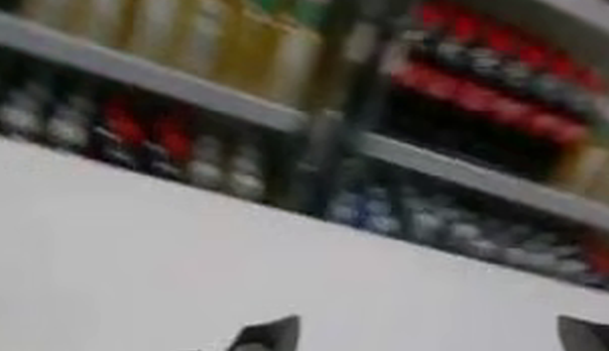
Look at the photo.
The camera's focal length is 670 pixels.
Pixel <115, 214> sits 50.3cm from the camera.
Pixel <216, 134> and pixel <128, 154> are 22.6cm apart.
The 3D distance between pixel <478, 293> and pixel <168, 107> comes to 76.5cm.
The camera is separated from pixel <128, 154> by 109.4cm.
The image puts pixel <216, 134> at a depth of 128.5cm.
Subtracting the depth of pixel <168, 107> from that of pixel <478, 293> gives -61.5cm.
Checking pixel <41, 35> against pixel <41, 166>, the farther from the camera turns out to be pixel <41, 35>.
